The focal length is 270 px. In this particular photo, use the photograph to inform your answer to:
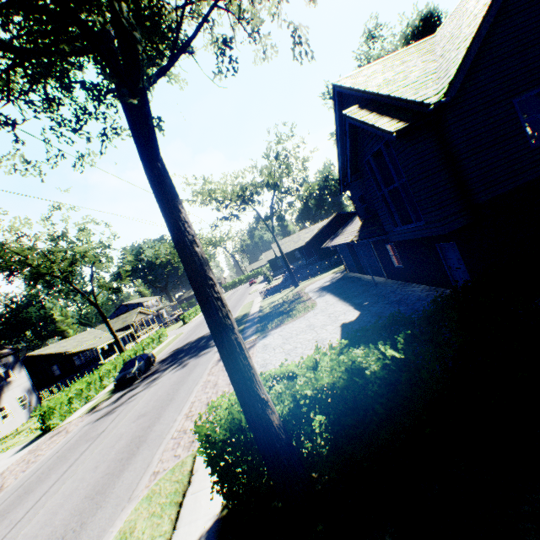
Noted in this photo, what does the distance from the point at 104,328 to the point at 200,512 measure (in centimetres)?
5704

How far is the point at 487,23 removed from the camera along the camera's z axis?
8023 millimetres

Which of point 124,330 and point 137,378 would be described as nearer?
point 137,378

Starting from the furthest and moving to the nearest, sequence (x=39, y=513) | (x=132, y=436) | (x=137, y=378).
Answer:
(x=137, y=378) > (x=132, y=436) > (x=39, y=513)

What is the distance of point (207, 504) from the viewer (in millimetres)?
6324

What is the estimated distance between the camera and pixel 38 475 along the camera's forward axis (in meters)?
12.6

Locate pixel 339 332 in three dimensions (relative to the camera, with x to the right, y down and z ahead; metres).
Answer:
(3.40, 3.07, 13.20)

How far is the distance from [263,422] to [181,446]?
6209mm

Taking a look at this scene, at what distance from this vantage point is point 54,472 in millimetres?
12039

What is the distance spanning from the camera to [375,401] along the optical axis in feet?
17.3

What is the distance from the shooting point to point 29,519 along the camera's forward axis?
9.24 metres

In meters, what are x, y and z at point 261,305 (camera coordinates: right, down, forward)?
(-0.96, 4.20, 32.41)

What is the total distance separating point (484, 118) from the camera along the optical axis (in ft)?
28.0

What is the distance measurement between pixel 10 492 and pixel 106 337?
3963 centimetres

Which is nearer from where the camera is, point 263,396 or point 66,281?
point 263,396

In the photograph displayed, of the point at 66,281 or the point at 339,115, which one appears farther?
the point at 66,281

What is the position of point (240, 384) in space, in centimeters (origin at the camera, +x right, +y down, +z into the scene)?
(-54, 212, 501)

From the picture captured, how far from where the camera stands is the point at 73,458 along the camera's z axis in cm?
1265

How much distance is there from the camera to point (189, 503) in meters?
6.60

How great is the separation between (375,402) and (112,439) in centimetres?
1335

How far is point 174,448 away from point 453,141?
1395 cm

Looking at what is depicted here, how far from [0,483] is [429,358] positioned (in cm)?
2053

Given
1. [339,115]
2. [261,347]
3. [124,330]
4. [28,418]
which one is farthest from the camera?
[124,330]
